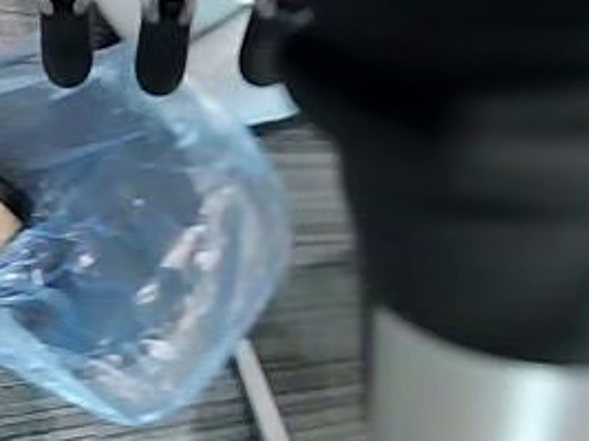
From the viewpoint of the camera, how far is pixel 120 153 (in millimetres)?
555

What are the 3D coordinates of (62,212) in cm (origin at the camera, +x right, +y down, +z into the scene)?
(-20.4, -0.6, 58.3)

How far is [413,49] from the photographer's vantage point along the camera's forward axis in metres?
0.06

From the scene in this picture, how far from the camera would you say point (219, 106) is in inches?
19.94

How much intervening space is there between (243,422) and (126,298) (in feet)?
0.78

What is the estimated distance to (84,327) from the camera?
0.56 meters

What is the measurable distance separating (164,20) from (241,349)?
58.2 centimetres

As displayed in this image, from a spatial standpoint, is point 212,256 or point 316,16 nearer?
point 316,16

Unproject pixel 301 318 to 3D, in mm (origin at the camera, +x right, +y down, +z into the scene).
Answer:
(4, 108, 783)

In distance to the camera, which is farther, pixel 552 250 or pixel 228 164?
pixel 228 164

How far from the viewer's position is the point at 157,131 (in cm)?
53.3

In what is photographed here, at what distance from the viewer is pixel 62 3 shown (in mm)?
163

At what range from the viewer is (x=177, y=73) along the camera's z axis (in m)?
0.19

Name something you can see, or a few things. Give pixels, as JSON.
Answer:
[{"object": "blue plastic bag", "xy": [109, 256]}]

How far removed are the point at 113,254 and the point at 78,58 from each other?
406 millimetres

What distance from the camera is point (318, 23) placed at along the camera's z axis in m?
0.06
